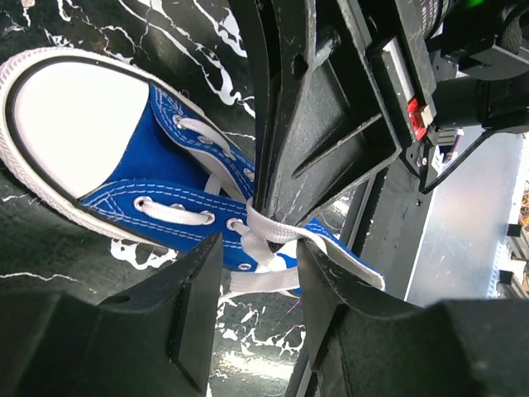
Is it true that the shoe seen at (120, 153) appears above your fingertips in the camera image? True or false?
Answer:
true
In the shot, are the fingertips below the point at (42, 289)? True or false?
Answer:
false
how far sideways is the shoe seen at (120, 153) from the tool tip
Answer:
left: 67 millimeters
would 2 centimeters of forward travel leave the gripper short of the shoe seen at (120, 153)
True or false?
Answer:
true
